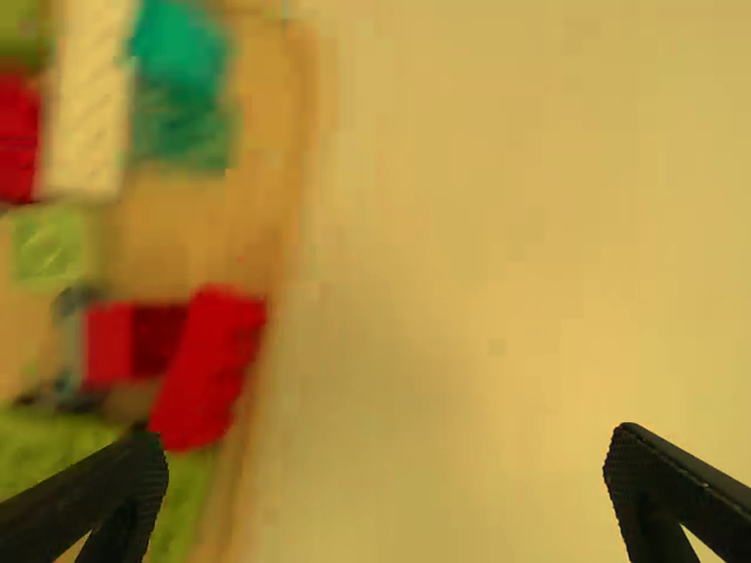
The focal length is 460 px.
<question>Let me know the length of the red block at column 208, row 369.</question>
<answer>66 millimeters</answer>
